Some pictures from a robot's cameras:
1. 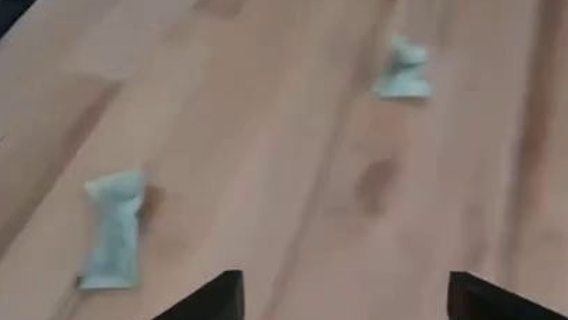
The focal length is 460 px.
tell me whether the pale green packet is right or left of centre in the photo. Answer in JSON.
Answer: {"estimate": "left"}
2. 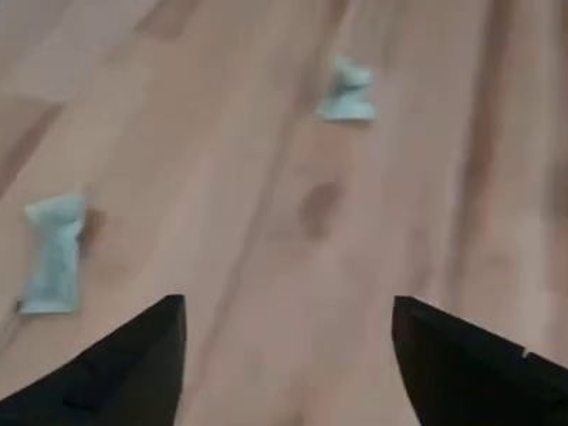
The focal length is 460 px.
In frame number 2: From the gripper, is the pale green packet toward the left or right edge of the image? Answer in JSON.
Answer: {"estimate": "left"}
